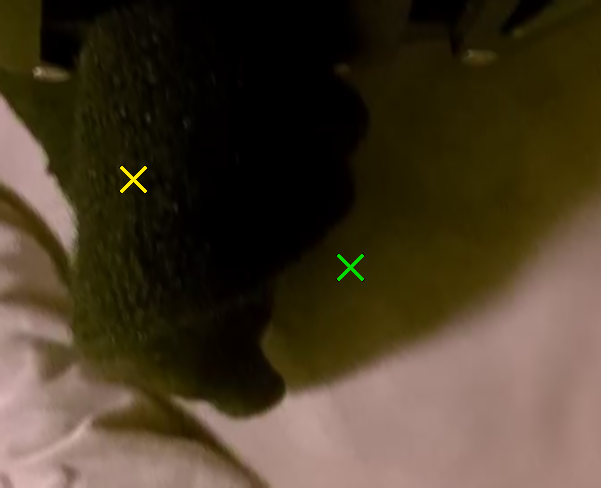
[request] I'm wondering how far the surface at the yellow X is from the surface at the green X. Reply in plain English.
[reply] Just about 0.201 metres.
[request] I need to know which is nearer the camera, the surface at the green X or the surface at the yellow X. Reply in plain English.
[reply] It's the surface at the yellow X.
